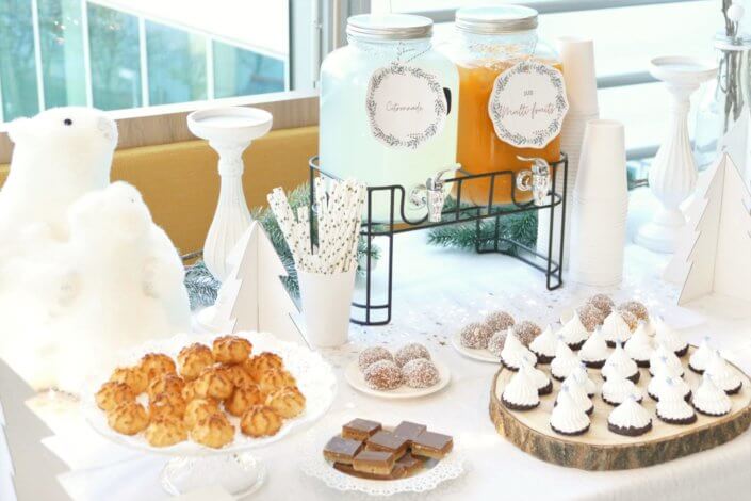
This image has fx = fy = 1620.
The real width of the drink dispenser with lemonade at (389, 108) is roughly 0.6 ft.
The real width of the round paper label tag at (528, 104) is roughly 0.4 ft.
Judging from the image, the drink dispenser with lemonade at (389, 108) is about 0.8 ft long.
In real life, the white ceramic candlestick at (673, 152) is about 0.9 ft long.
The longest measurement of the drink dispenser with orange juice at (505, 97) is around 0.8 ft.
The z-distance from the camera to the drink dispenser with lemonade at (389, 108) is 6.5 ft.
